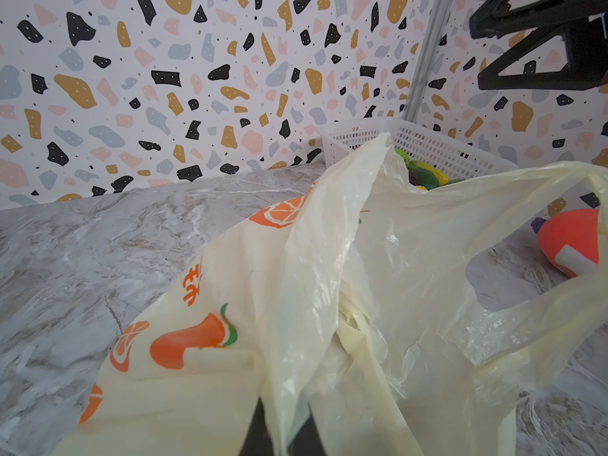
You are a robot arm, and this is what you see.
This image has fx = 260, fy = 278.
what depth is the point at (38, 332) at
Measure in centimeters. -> 28.6 cm
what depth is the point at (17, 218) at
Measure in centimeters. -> 44.2 cm
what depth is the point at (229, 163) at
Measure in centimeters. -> 66.2 cm
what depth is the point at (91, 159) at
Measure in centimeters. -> 51.2 cm
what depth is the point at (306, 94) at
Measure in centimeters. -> 66.6 cm
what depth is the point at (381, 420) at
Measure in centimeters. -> 23.1 cm
